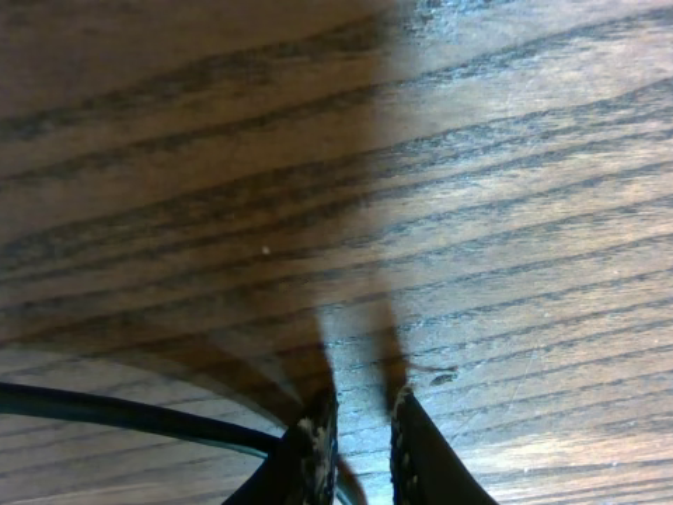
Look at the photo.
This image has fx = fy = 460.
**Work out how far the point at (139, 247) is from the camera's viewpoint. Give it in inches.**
3.1 inches.

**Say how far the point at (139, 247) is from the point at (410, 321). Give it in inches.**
2.0 inches.

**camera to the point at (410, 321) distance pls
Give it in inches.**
3.4 inches.

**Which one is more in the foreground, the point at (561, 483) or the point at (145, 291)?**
The point at (145, 291).

